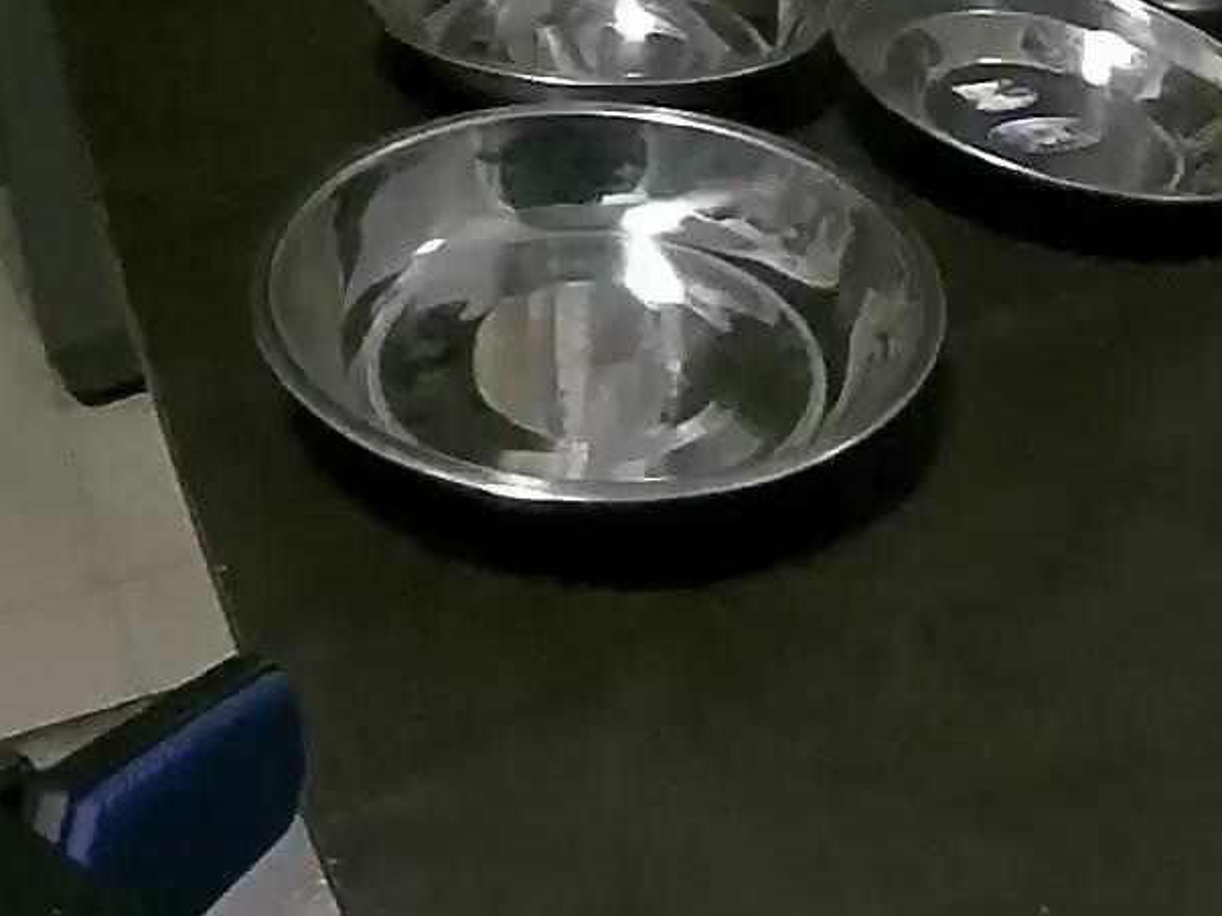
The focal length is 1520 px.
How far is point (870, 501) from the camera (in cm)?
35.2
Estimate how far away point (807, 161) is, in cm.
41.5
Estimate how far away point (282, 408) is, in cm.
35.6
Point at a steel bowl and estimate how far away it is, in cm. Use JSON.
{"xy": [521, 304], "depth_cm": 38.5}
